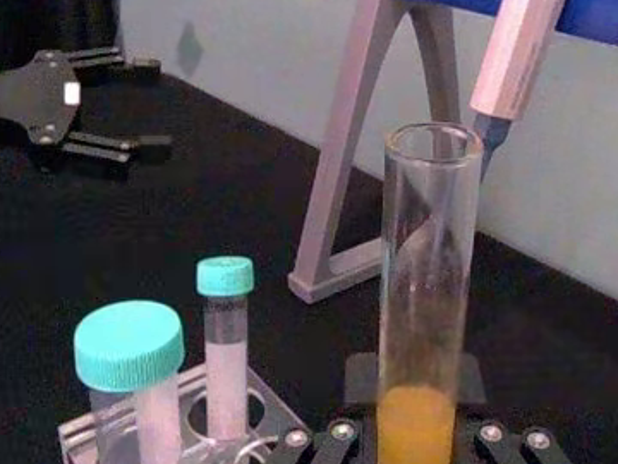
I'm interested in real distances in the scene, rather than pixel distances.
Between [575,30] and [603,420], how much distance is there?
8.36 inches

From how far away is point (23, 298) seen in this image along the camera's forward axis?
18.48 inches

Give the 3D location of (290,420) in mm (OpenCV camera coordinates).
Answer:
(-6, 72, 273)

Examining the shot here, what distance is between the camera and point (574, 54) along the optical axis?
0.443m

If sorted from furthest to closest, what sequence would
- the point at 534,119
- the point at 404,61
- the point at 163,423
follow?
1. the point at 404,61
2. the point at 534,119
3. the point at 163,423

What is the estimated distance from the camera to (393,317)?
0.413ft

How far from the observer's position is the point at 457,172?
10.7 centimetres

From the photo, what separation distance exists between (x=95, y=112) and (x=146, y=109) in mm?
57

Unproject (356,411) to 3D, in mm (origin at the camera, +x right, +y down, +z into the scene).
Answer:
(10, 37, 146)

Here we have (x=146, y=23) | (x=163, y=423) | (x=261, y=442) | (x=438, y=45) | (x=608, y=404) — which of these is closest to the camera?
(x=163, y=423)

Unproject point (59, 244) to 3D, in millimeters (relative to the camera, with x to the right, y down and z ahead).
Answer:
(-185, 8, 530)

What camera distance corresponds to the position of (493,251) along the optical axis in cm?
52.8

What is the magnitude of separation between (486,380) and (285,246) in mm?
195

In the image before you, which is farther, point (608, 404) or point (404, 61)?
point (404, 61)

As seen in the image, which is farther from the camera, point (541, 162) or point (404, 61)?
point (404, 61)

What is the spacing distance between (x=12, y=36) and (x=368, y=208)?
66.2 centimetres

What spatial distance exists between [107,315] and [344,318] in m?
0.230

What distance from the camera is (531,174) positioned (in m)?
0.502

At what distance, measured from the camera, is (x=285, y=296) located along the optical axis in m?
0.472

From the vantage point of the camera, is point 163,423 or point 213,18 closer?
point 163,423

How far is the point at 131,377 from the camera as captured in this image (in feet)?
0.736

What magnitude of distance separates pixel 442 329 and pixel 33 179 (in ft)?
1.902

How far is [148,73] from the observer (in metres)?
0.457
